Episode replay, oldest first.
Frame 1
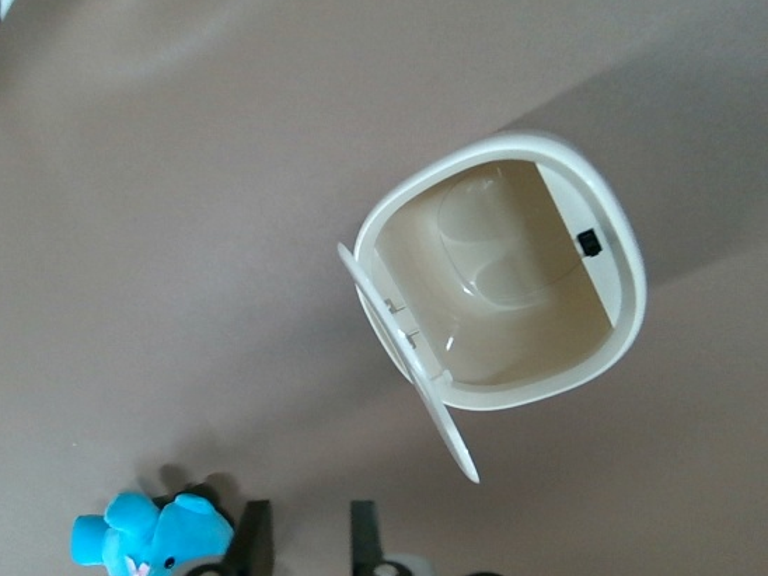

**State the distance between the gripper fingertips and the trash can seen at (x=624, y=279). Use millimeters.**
Measured at the fingertips, my distance to the trash can seen at (x=624, y=279) is 174 mm.

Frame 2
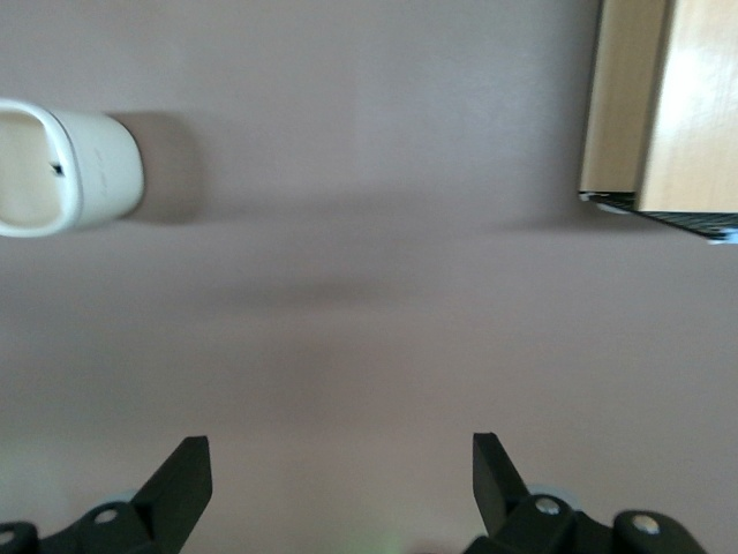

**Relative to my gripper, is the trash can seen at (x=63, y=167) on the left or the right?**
Relative to the end effector, the trash can seen at (x=63, y=167) falls on the left.

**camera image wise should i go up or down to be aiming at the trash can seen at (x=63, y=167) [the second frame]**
From the wrist cam's viewpoint, getting the tool on the trash can seen at (x=63, y=167) means going up.

